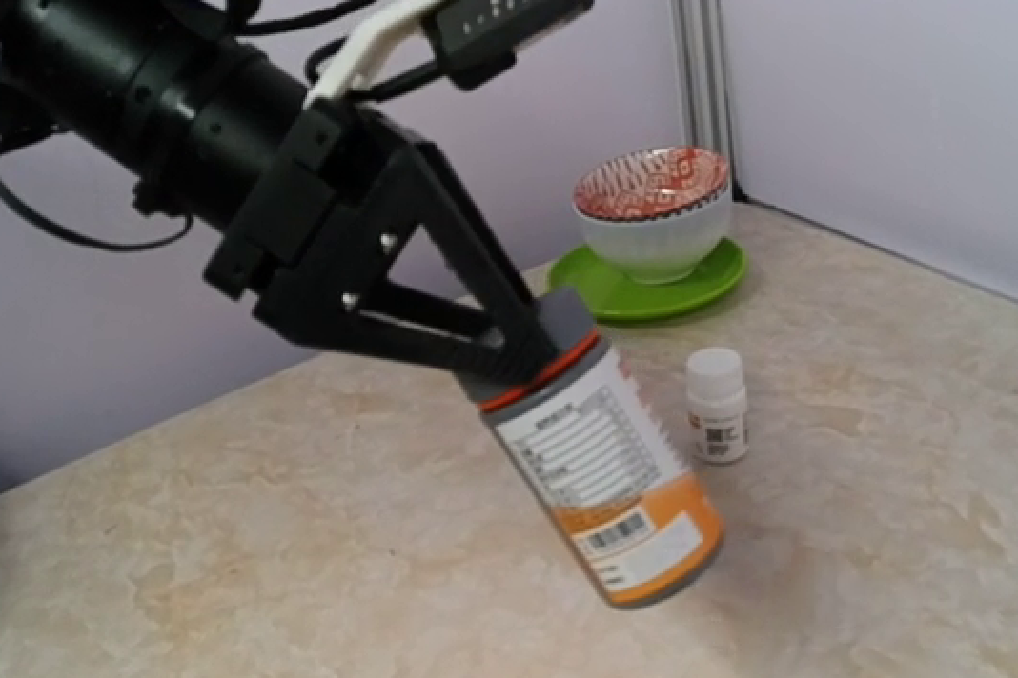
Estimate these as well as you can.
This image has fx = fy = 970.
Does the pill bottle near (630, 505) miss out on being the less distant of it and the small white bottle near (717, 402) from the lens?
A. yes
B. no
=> B
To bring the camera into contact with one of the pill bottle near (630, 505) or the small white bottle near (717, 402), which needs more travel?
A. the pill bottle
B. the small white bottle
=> B
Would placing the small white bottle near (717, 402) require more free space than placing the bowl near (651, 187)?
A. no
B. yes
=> A
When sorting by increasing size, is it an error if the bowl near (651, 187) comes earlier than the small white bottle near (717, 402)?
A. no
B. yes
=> B
